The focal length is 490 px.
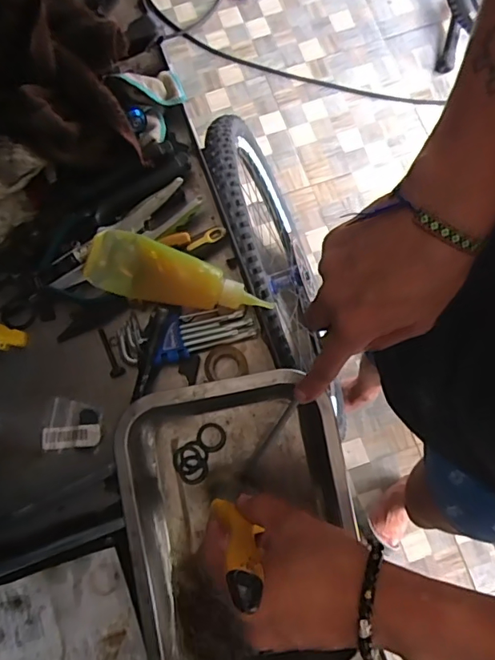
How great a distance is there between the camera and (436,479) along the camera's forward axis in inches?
25.33

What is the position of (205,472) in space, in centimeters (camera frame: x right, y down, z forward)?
(-3.9, 13.1, 45.2)

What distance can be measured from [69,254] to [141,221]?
8.2 cm

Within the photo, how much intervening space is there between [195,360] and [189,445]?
8.4 centimetres

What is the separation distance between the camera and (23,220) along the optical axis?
1.661 ft

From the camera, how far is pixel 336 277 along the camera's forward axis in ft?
1.07

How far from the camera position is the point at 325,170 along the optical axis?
151.4cm

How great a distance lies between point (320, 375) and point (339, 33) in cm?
161.9

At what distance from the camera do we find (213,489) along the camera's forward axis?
17.08 inches

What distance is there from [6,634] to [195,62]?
156.9 cm

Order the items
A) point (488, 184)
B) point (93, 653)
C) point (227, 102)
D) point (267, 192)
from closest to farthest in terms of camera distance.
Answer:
point (488, 184)
point (93, 653)
point (267, 192)
point (227, 102)

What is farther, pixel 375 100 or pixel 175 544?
pixel 375 100

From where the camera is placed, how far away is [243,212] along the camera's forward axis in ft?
2.45

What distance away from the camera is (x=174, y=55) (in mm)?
1525

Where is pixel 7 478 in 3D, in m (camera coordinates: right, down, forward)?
(-0.228, 0.141, 0.467)

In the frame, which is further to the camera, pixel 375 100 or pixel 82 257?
pixel 375 100

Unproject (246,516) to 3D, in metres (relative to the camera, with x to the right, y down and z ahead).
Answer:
(-0.001, 0.142, 0.374)

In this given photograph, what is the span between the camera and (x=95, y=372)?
0.48m

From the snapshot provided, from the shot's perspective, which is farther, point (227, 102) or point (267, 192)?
point (227, 102)

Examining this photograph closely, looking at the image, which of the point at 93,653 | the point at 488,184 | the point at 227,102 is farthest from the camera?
the point at 227,102

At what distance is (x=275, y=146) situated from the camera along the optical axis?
1501 mm

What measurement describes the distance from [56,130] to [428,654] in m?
0.51

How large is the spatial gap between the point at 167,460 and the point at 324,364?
7.19 inches
